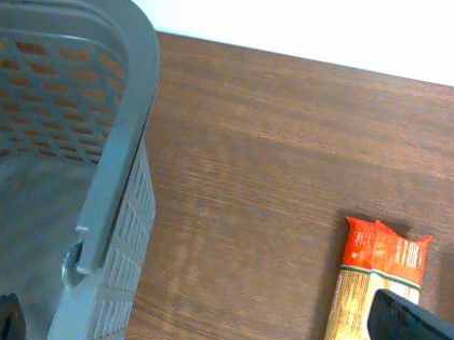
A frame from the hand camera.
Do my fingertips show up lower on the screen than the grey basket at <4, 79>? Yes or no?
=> Yes.
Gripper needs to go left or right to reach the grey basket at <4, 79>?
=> It's left for the grey basket at <4, 79>.
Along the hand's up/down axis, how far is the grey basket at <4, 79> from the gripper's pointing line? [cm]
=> Approximately 2.2 centimeters up.
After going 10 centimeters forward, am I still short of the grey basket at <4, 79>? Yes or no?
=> Yes
